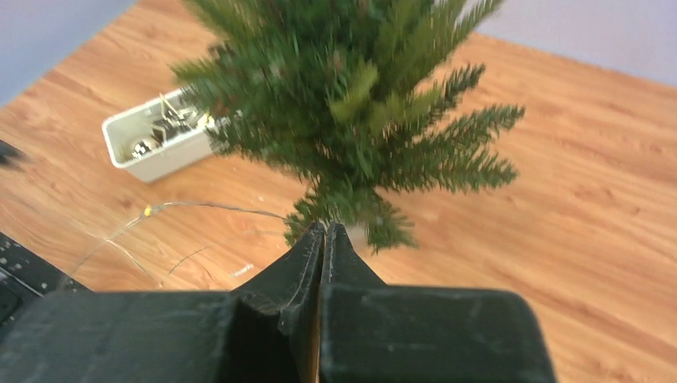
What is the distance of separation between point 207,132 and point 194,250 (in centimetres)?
28.9

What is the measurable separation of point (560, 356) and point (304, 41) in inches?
17.14

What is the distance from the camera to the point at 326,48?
0.160 meters

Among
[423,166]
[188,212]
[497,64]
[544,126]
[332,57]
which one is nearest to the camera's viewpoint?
[332,57]

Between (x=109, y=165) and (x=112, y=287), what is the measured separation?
7.92 inches

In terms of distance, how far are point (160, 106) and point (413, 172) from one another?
43.0 centimetres

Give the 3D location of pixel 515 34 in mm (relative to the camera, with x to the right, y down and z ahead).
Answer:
(334, -287, 628)

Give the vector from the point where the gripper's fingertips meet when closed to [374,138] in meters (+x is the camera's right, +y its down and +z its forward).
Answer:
(0.027, -0.046, 0.040)

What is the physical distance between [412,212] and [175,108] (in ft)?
1.288

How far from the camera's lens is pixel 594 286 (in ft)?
1.380

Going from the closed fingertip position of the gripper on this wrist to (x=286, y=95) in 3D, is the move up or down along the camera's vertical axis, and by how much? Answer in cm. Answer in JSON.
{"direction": "up", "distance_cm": 6.6}

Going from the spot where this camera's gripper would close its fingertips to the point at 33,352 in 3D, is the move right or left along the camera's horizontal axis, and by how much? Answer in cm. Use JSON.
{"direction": "left", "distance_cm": 2.1}

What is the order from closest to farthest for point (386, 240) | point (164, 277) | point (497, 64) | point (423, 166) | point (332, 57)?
point (332, 57) → point (386, 240) → point (423, 166) → point (164, 277) → point (497, 64)

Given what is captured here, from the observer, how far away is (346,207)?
0.726 ft

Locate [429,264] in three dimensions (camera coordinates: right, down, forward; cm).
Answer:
(12.2, 9.7, 44.2)

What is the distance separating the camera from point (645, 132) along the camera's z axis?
20.90 inches

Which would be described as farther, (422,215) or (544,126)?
(544,126)

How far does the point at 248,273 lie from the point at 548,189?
0.434m

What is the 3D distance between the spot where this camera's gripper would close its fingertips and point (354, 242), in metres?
0.284

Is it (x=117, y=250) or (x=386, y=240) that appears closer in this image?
(x=386, y=240)

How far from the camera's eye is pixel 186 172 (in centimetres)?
52.3

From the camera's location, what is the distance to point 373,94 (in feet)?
0.557

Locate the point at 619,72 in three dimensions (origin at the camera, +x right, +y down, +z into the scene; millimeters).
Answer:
(498, -206, 594)

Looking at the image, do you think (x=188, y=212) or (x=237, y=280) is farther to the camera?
(x=188, y=212)

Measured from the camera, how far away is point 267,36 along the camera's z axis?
0.545 feet

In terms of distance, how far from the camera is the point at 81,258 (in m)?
0.461

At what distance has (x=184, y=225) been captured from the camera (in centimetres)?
48.0
